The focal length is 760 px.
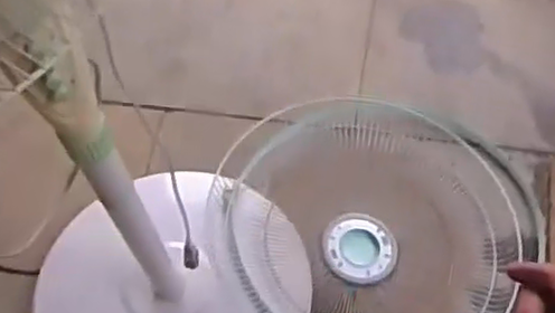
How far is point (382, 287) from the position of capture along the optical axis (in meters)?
1.061

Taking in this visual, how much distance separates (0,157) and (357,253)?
0.558 m

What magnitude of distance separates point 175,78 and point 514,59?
569mm

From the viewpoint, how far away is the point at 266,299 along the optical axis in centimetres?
101.4

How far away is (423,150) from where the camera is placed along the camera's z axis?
3.802ft

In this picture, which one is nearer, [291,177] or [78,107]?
[78,107]

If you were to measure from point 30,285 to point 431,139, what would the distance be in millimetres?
628

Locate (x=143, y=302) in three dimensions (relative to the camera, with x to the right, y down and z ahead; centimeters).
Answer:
(-17.7, 19.5, 102.3)

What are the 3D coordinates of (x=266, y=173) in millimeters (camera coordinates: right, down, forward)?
(-15, 26, 1123)

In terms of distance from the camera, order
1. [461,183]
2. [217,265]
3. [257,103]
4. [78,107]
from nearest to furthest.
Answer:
1. [78,107]
2. [217,265]
3. [461,183]
4. [257,103]

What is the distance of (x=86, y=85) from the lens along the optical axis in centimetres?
61.8

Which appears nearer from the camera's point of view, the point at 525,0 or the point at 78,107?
the point at 78,107

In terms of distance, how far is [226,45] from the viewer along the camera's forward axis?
1330 millimetres

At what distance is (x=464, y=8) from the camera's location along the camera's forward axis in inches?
51.92

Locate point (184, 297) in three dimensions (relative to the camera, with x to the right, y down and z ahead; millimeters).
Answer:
(-124, 188, 1017)

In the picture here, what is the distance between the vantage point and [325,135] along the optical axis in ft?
3.826

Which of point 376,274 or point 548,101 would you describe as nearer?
point 376,274

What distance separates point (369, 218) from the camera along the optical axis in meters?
1.112

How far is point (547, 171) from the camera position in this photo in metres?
1.152

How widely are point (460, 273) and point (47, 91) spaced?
671mm

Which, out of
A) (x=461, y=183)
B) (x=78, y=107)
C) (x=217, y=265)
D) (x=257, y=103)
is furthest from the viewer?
(x=257, y=103)

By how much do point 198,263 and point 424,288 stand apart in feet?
1.036

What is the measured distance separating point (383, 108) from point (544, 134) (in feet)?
0.864
